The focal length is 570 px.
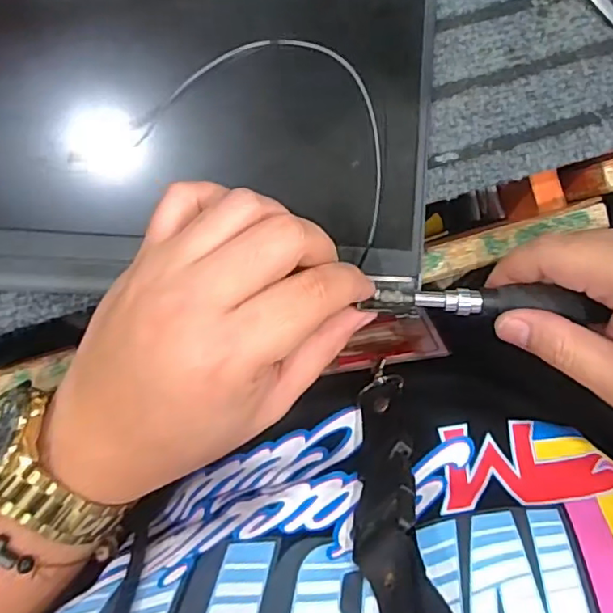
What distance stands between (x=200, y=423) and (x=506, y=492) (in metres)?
0.153

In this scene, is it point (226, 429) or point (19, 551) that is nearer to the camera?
point (226, 429)

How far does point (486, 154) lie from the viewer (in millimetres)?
286

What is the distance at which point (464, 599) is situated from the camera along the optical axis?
0.243 meters

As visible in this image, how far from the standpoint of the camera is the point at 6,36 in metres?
0.292

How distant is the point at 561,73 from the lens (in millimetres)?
277

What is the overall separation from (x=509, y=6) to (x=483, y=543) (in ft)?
0.873

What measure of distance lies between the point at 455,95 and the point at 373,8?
0.207 ft

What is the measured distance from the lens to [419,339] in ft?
1.296

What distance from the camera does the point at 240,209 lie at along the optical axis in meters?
0.240

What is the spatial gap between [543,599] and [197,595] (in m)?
0.132

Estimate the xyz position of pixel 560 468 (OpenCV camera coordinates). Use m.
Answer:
(0.132, 0.080, 0.293)

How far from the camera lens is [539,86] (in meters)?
0.279

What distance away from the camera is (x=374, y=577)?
25.0cm

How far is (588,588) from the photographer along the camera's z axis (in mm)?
229

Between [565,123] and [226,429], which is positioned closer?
[226,429]

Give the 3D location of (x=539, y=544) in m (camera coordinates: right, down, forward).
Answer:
(0.102, 0.098, 0.251)

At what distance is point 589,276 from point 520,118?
98 millimetres

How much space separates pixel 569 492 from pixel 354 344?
165mm

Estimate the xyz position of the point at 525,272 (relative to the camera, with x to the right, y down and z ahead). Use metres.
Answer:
(0.110, -0.018, 0.269)
